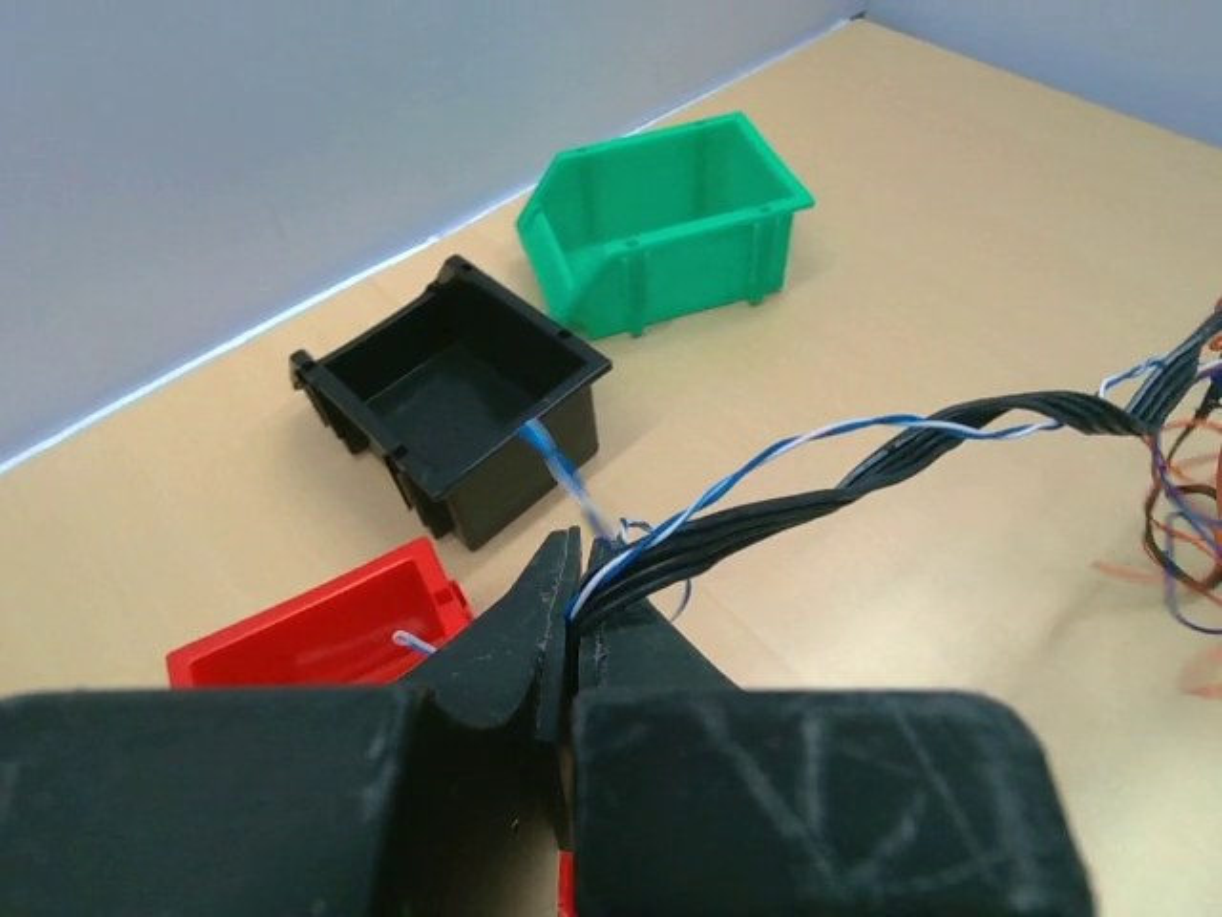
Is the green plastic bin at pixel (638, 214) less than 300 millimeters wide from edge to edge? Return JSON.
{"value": true}
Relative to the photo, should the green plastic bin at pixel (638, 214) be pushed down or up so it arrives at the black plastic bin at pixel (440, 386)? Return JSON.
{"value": "down"}
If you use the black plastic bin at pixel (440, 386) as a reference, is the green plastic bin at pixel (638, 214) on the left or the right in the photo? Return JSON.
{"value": "right"}
